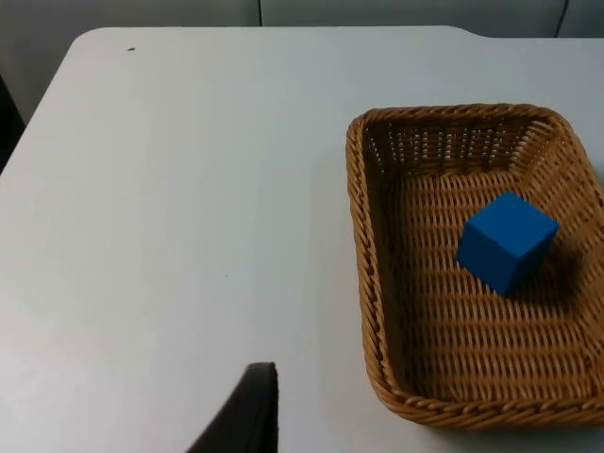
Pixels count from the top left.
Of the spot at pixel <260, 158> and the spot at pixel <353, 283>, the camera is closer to the spot at pixel <353, 283>.
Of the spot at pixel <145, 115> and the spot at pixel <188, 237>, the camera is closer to the spot at pixel <188, 237>.
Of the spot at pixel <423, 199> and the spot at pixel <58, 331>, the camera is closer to the spot at pixel <58, 331>.
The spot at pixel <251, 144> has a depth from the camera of 61 cm.
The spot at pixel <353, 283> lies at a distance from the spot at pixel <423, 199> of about 11 cm.
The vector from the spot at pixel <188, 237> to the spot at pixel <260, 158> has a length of 12 cm.
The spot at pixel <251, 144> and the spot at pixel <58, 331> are 26 cm apart.
